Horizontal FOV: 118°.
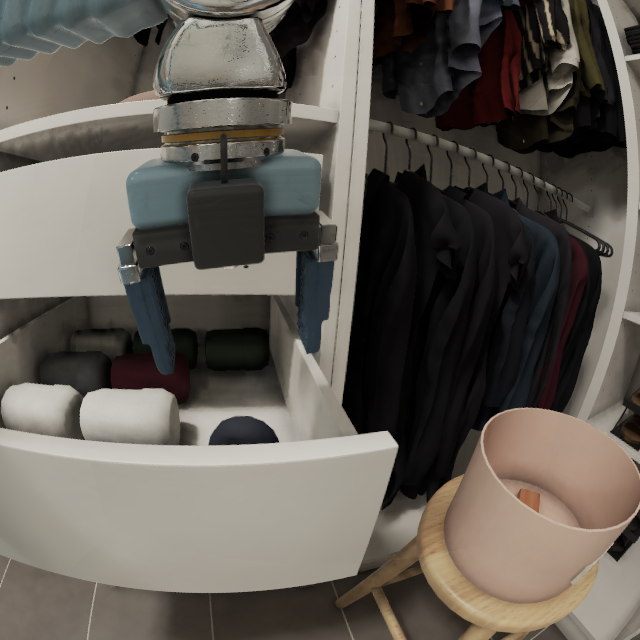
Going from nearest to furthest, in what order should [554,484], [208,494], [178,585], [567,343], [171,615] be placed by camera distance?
[208,494], [178,585], [554,484], [171,615], [567,343]

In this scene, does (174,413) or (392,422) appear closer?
(174,413)

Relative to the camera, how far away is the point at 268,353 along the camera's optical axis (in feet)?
1.786

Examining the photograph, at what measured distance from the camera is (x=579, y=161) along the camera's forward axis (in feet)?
2.694

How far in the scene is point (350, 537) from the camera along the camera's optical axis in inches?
7.11

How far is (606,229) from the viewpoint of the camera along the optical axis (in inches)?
30.12

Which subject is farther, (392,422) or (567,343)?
(567,343)

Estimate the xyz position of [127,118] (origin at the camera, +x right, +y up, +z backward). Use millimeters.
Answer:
(-212, 222, -246)

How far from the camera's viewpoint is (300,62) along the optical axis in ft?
1.752

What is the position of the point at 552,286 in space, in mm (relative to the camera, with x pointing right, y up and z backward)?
(463, 67, -497)

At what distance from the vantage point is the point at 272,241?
0.502 feet

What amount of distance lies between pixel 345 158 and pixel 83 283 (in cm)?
32.7

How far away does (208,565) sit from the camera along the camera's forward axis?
0.160 meters

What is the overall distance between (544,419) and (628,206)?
64.7 cm

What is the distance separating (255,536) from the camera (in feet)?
0.518

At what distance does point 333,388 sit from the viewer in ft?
1.298

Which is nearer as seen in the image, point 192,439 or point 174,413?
point 174,413

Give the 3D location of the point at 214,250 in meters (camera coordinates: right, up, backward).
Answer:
(-0.045, 0.029, -0.124)

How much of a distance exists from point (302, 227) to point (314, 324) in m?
0.073

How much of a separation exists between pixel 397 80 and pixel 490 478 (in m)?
0.947

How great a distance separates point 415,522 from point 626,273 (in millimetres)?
863

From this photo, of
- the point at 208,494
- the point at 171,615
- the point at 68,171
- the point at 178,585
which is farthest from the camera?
the point at 171,615

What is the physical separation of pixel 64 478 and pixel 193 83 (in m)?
0.205
